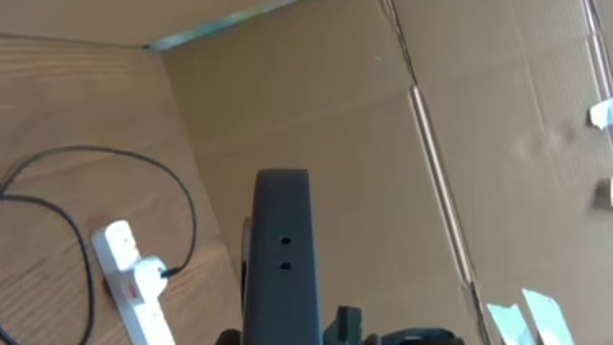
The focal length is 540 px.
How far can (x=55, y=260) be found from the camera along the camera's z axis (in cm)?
59.0

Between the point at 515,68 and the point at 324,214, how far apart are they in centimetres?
43.2

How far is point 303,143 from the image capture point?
1022 mm

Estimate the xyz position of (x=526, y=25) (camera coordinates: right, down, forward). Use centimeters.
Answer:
(37.7, -25.3, 92.7)

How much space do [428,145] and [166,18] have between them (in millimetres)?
506

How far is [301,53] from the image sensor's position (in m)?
0.993

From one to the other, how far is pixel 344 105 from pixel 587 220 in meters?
0.479

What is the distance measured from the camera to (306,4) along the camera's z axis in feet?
3.203

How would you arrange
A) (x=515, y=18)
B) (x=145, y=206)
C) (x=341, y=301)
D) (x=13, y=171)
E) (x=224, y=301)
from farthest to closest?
1. (x=341, y=301)
2. (x=224, y=301)
3. (x=515, y=18)
4. (x=145, y=206)
5. (x=13, y=171)

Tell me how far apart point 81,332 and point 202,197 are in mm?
461

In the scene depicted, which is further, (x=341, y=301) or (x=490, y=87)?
(x=341, y=301)

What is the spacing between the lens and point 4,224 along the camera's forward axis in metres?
0.532

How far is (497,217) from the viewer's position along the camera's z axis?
3.238 feet

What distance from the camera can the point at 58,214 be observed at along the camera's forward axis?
2.024 feet

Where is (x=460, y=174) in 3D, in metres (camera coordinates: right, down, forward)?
(0.280, 0.004, 0.986)

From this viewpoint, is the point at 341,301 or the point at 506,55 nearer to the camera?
the point at 506,55

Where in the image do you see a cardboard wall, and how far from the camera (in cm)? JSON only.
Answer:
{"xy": [480, 102], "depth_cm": 96.0}

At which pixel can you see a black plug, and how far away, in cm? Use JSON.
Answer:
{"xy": [176, 270], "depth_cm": 70.3}

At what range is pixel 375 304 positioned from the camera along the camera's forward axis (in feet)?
3.444
